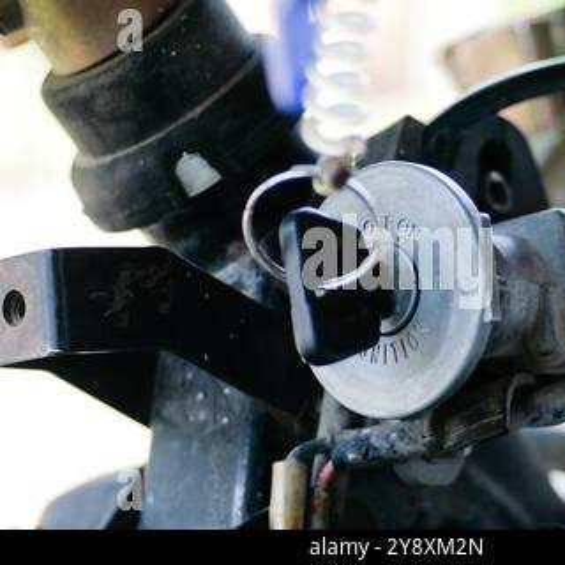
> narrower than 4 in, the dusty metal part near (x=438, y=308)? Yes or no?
yes
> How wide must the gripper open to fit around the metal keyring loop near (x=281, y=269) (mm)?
about 25 mm
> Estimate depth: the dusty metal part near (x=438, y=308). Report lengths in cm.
about 31.0 cm
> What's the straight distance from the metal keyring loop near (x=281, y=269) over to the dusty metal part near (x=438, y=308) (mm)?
about 30 mm
